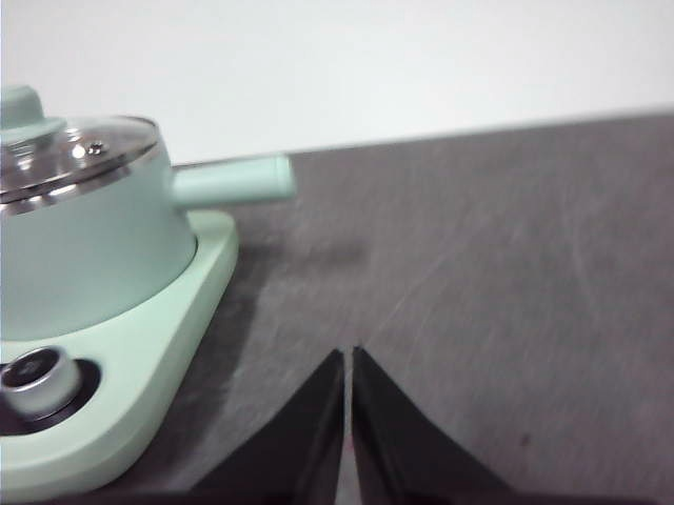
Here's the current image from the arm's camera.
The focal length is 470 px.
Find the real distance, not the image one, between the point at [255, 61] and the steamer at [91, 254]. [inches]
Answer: 19.0 inches
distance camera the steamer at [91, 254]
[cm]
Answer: 27.5 centimeters
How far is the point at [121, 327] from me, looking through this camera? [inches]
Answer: 11.2 inches
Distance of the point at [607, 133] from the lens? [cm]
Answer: 59.7 centimeters
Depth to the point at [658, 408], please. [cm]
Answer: 24.8 centimeters
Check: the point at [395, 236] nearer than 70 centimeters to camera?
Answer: yes
